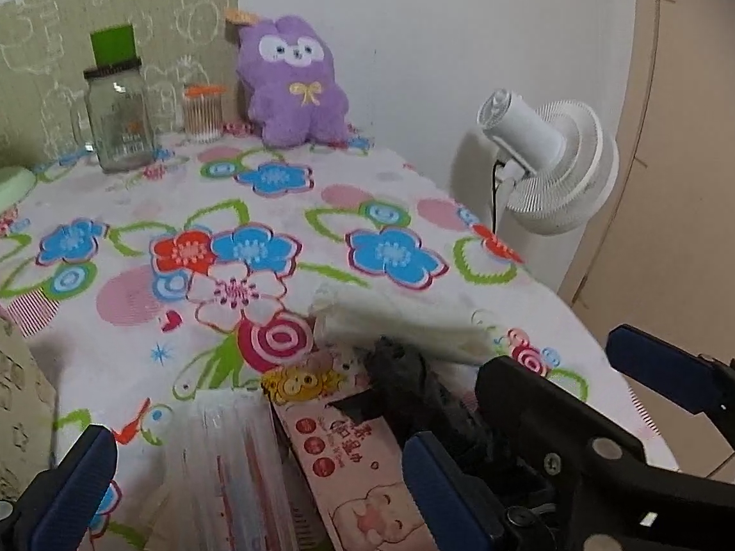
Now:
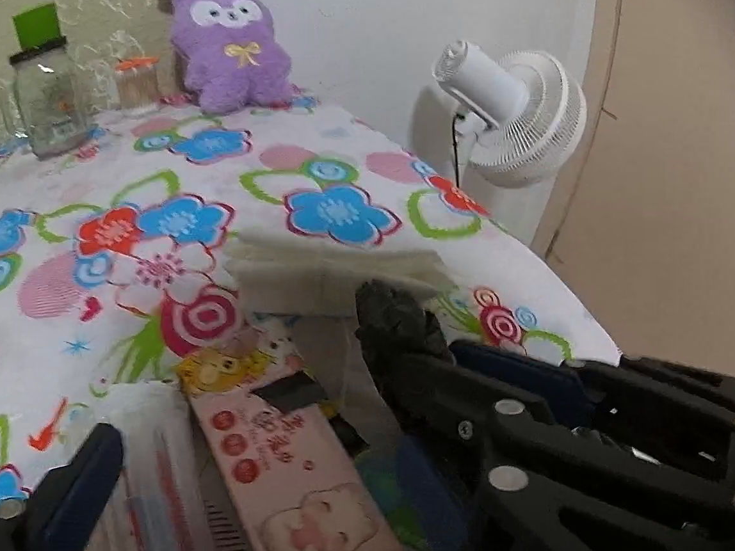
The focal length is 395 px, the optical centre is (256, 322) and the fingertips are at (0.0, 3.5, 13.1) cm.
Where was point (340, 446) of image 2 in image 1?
[399, 451]
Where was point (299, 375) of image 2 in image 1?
[368, 392]
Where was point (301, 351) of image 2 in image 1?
[369, 373]
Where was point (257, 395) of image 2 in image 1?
[333, 406]
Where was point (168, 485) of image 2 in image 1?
[256, 475]
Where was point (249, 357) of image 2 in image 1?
[325, 375]
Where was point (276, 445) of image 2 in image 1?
[349, 447]
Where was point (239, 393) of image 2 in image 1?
[318, 404]
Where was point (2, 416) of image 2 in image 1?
[83, 410]
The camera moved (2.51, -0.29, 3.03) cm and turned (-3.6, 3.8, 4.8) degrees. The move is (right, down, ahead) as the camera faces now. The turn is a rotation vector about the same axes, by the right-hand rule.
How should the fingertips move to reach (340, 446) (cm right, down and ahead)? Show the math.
In image 1: (399, 451)
Lens distortion: too large to triangulate
Depth: about 12.2 cm
Right of the camera: about 2.7 cm
Down from the camera: about 4.0 cm
From the fingertips = (right, down, depth) - fingertips = (2.7, 4.0, 12.2) - (0.0, 3.5, 13.1) = (2.7, 0.5, -0.9) cm
Between the fingers? maybe
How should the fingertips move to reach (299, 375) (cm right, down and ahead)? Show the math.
In image 1: (368, 392)
Lens distortion: too large to triangulate
Depth: about 14.8 cm
Right of the camera = (x - centre x) * depth / focal length = (299 - 256) * 14.8 / 395 = 1.6 cm
Down from the camera = (y - centre y) * depth / focal length = (375 - 322) * 14.8 / 395 = 2.0 cm
From the fingertips = (right, down, depth) - fingertips = (1.6, 2.0, 14.8) - (0.0, 3.5, 13.1) = (1.6, -1.5, 1.7) cm
Between the fingers? no
